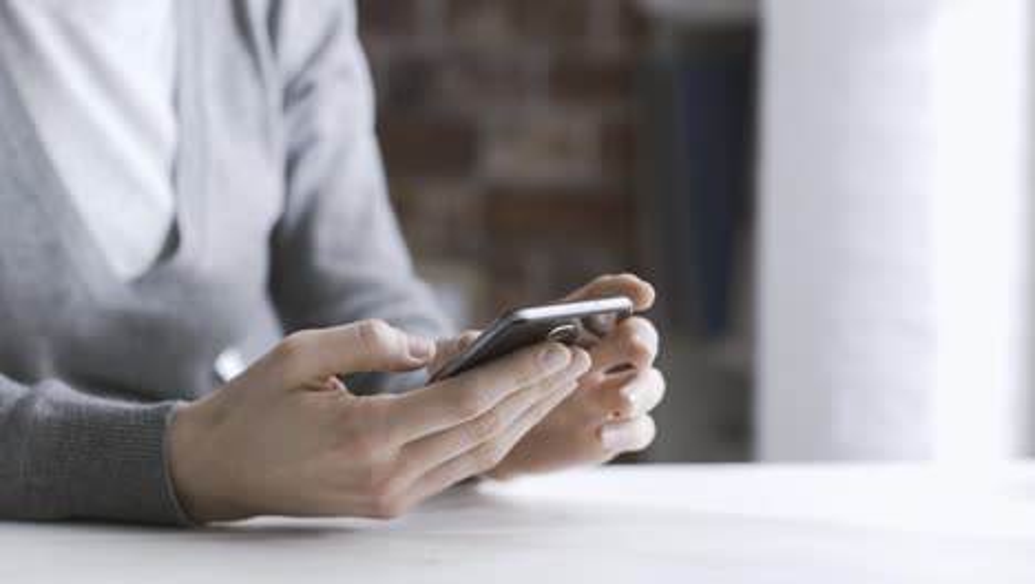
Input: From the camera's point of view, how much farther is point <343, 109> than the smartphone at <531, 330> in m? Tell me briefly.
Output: Approximately 0.44m.
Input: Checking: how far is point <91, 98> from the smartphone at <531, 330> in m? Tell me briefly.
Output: I get 0.38m.
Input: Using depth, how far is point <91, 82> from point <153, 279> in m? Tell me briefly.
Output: 0.11m
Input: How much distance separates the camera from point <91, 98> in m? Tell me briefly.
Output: Roughly 1.27m from the viewpoint.
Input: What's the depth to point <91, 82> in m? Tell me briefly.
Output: Depth: 1.27m.
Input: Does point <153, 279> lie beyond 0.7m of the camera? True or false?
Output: true
